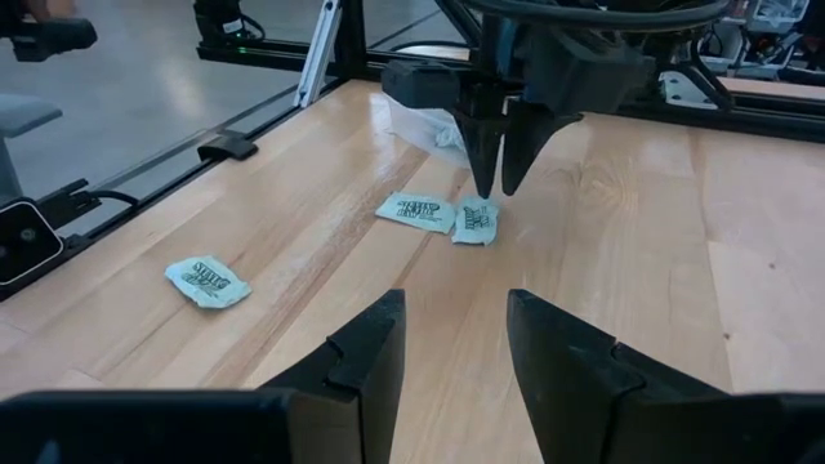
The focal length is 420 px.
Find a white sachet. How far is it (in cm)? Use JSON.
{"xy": [426, 213], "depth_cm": 33.0}
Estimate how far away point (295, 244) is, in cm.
30.4
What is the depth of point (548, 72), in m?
0.225
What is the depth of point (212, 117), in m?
2.463
